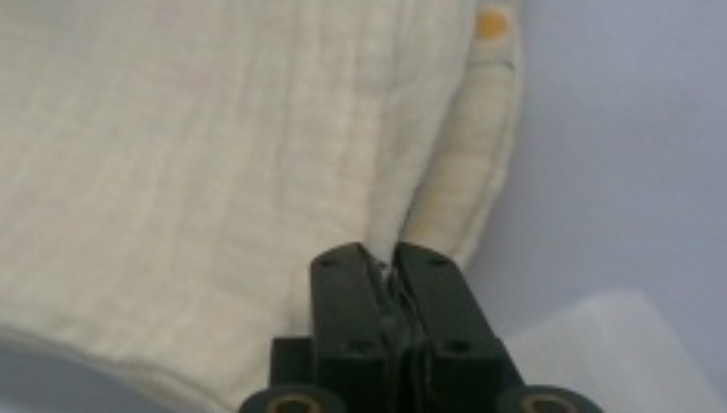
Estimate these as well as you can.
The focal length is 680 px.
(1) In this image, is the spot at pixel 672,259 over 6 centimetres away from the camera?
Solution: Yes
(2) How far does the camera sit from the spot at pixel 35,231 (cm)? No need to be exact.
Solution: About 14 centimetres
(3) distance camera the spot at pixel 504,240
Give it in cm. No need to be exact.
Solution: About 14 centimetres
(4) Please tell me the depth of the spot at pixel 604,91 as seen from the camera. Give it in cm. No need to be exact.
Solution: About 16 centimetres
